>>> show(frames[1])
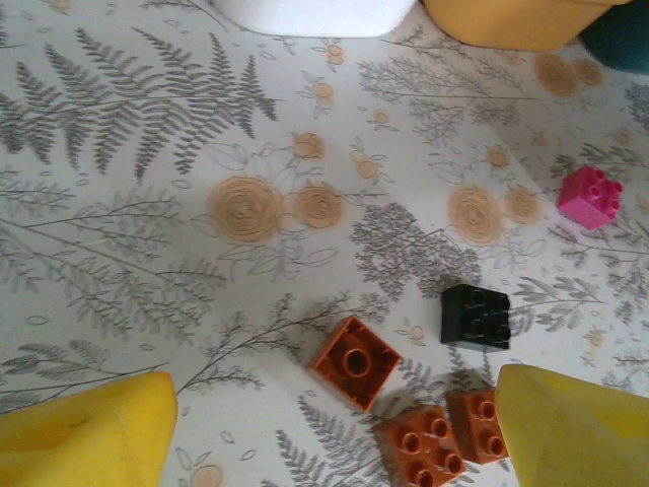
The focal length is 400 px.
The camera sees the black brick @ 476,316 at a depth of twenty-one centimetres.
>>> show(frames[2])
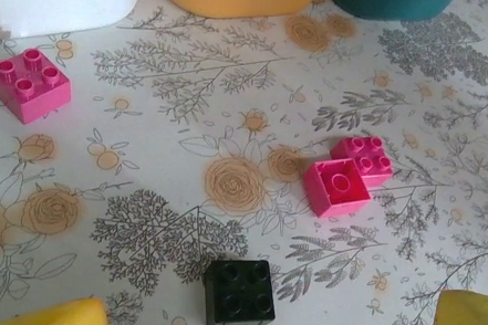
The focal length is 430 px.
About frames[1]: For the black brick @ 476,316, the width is four centimetres.
